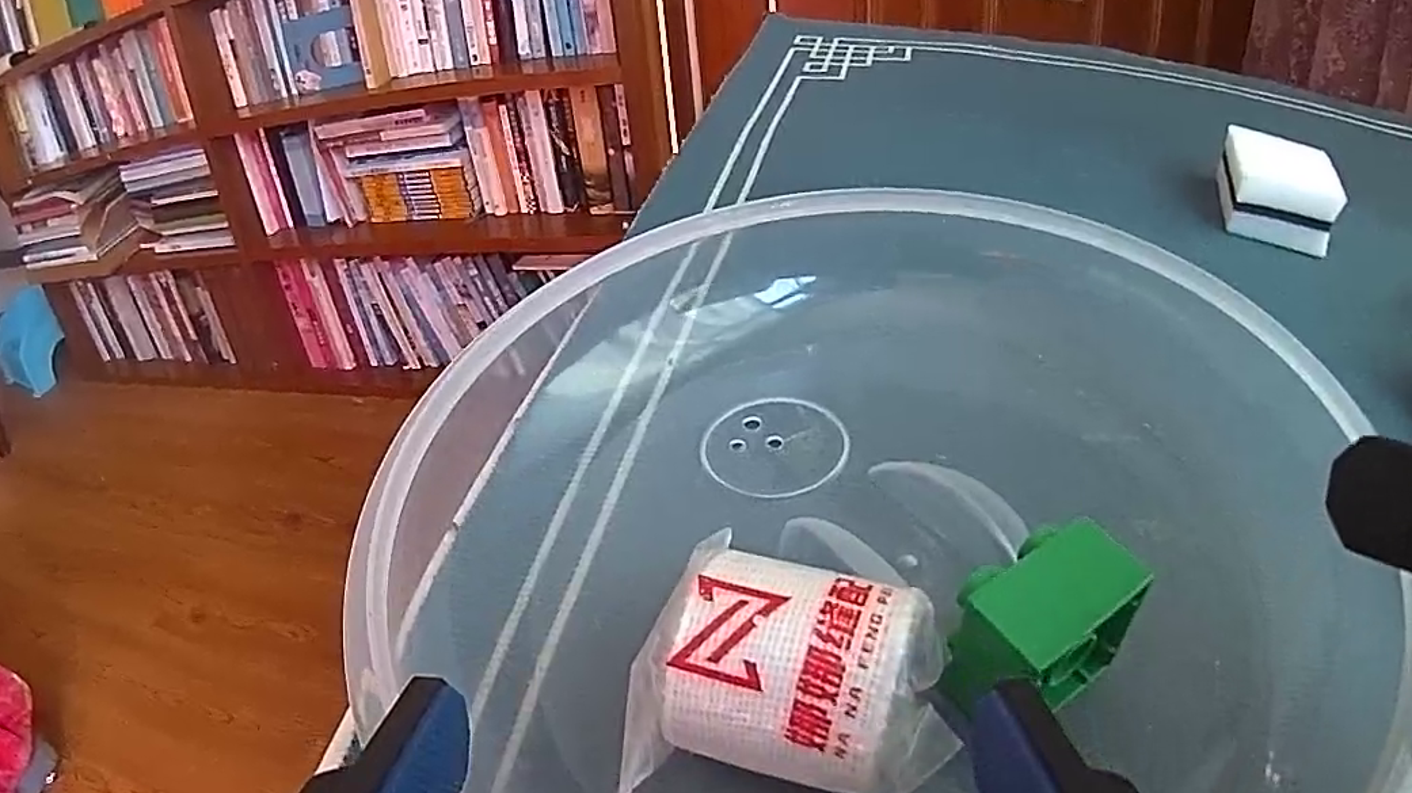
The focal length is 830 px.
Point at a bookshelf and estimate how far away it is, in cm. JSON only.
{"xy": [357, 90], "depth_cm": 109.9}
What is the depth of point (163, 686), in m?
1.005
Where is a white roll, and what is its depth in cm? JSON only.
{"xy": [805, 679], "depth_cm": 12.0}
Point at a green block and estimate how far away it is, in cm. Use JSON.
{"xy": [1055, 612], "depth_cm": 13.1}
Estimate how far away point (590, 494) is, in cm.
19.8
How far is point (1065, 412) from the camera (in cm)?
20.8
